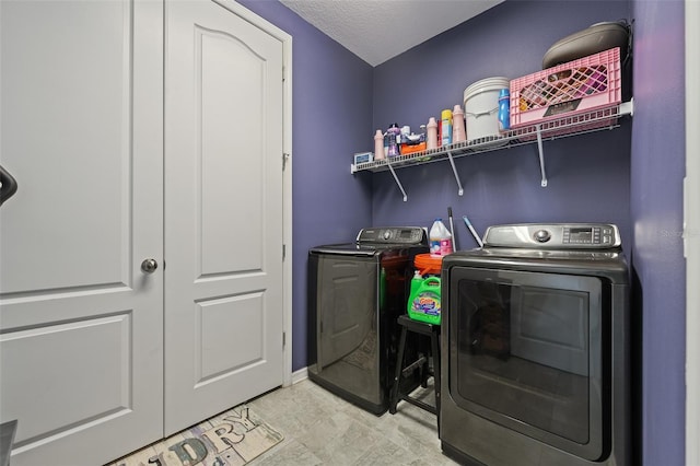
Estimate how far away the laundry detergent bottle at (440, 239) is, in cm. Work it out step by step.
Endpoints: (438, 218), (441, 256)
Actual size: about 26.7 cm
Apparent size = sqrt((441 - 438)^2 + (256 - 218)^2) = 38 px
Focal length: about 290 px
Depth = focal length * actual size / apparent size = 290 * 26.7 / 38 = 203.8 cm
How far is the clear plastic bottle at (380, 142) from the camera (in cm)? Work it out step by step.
Endpoints: (379, 129), (379, 160)
Actual size: about 25.4 cm
Apparent size = 160 - 129 = 31 px
Depth = focal length * actual size / apparent size = 290 * 25.4 / 31 = 237.6 cm
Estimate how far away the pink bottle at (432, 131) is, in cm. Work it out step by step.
Endpoints: (432, 116), (432, 149)
Actual size: about 23.6 cm
Apparent size = 149 - 116 = 33 px
Depth = focal length * actual size / apparent size = 290 * 23.6 / 33 = 207.4 cm
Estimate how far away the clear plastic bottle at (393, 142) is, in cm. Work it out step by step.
Endpoints: (393, 123), (392, 157)
Actual size: about 26.6 cm
Apparent size = sqrt((393 - 392)^2 + (157 - 123)^2) = 34 px
Depth = focal length * actual size / apparent size = 290 * 26.6 / 34 = 226.9 cm
